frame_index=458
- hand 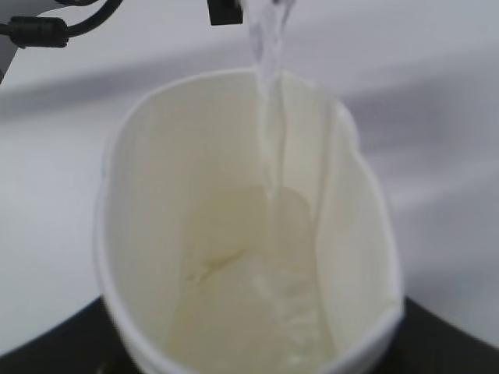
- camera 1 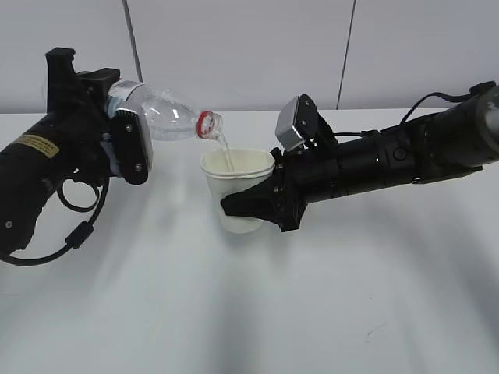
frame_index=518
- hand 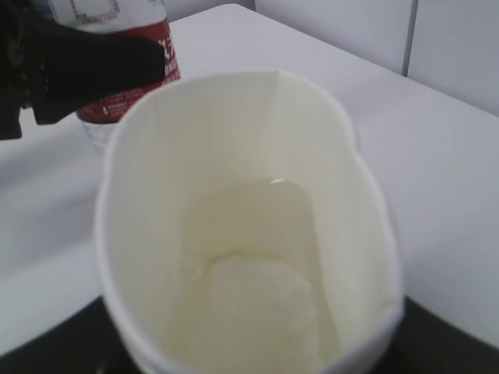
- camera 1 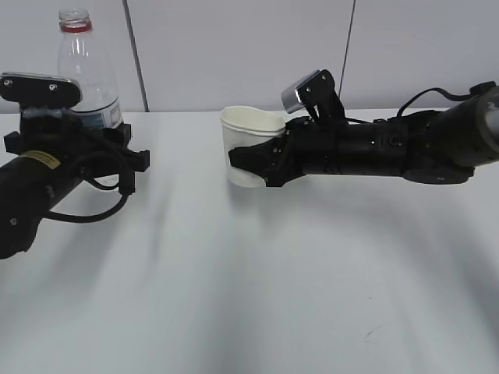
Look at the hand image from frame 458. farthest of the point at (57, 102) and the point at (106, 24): The point at (106, 24).
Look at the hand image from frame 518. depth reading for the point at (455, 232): 270 millimetres.
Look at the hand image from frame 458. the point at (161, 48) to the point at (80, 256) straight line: 306 millimetres.
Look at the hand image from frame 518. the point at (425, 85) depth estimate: 419 millimetres.
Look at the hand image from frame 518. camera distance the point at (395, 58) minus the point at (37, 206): 70 millimetres.
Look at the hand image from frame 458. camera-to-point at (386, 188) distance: 282 millimetres.
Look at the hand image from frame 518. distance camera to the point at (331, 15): 504 millimetres.
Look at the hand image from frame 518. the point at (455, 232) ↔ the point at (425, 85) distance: 207 millimetres.
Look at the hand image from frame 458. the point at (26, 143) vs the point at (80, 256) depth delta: 105 millimetres.
